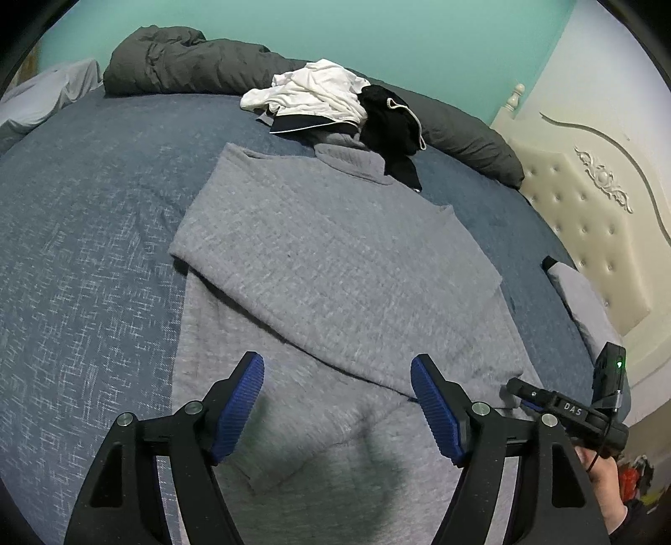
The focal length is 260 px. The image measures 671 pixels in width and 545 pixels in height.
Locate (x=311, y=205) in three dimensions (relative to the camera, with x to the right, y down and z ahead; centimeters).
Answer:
(-3.3, -10.9, 34.1)

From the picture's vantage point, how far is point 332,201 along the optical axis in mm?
364

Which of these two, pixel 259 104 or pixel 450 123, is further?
pixel 450 123

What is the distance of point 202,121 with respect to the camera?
0.43 meters

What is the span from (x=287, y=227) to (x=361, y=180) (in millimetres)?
208

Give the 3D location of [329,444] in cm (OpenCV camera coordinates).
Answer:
(-0.5, 12.4, 17.2)

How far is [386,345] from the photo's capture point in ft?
0.81

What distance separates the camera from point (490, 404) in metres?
0.24

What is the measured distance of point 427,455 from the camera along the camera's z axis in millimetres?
186

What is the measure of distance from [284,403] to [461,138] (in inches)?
42.39

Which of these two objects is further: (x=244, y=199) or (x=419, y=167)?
(x=419, y=167)

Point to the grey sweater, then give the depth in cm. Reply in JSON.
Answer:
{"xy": [336, 260], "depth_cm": 29.5}

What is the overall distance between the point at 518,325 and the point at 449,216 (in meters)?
0.26

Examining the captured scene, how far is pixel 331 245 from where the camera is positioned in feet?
1.01

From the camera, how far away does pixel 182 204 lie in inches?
10.43

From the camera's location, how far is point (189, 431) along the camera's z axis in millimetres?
60

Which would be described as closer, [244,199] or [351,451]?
[351,451]

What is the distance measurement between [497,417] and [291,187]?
14.20 inches
